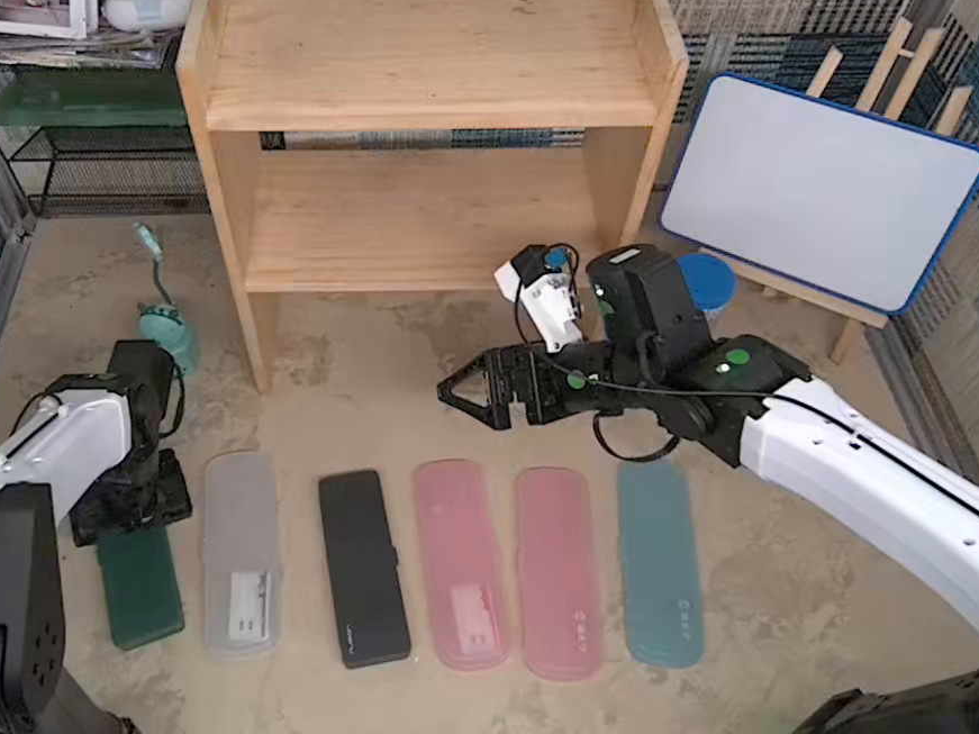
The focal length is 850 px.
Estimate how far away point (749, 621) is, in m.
0.863
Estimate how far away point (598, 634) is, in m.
0.850
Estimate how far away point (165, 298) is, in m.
1.011
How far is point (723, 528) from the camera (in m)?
0.919
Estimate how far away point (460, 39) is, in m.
0.770
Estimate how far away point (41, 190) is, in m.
1.142
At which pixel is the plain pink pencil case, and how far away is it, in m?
(556, 546), 0.910 m
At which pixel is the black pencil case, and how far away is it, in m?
(368, 589), 0.864 m
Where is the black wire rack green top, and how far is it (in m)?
(83, 143), 1.171 m
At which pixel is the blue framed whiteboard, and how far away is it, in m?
(760, 162), 0.950 m
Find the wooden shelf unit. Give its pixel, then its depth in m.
(351, 135), 1.193 m
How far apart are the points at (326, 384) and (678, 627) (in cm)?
47.0
